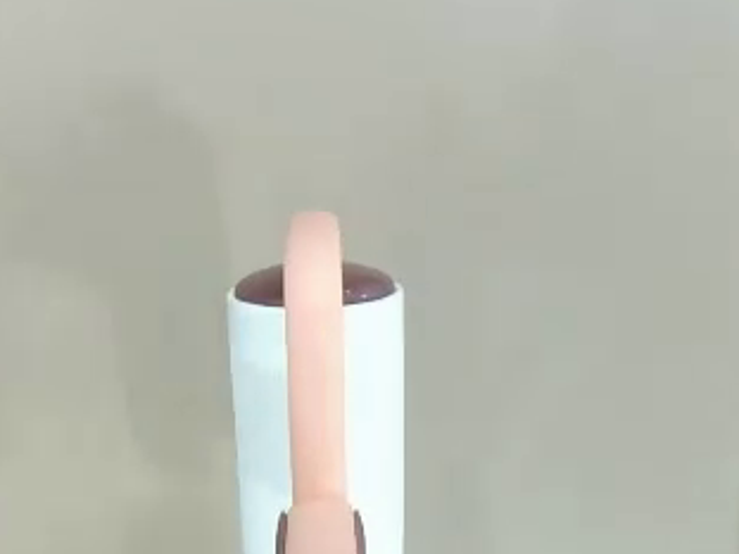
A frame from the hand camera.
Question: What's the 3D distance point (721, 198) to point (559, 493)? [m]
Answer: 0.206

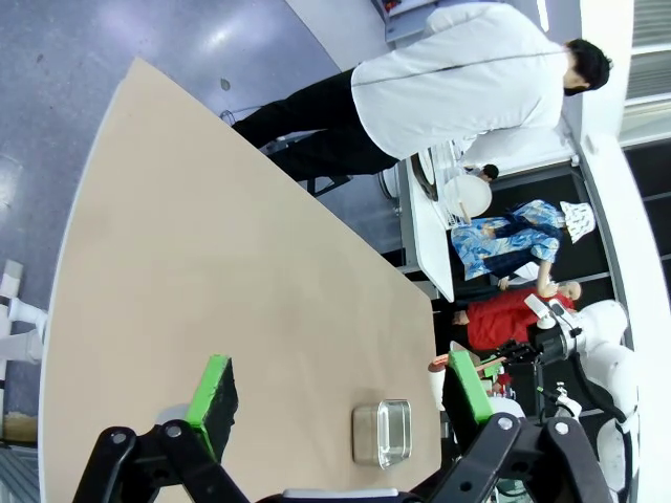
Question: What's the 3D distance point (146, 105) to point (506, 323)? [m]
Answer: 2.195

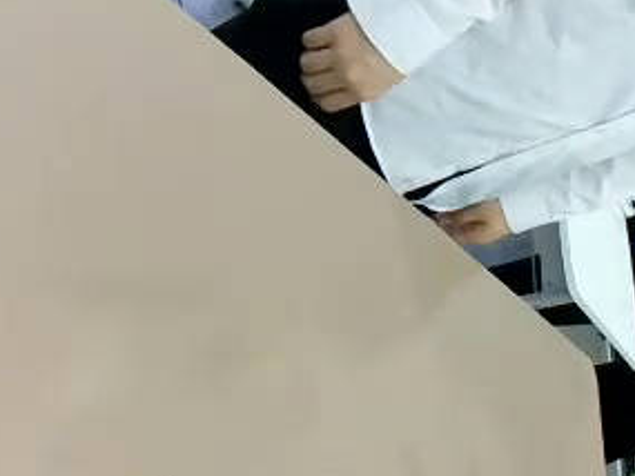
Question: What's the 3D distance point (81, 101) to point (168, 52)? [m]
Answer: 0.091

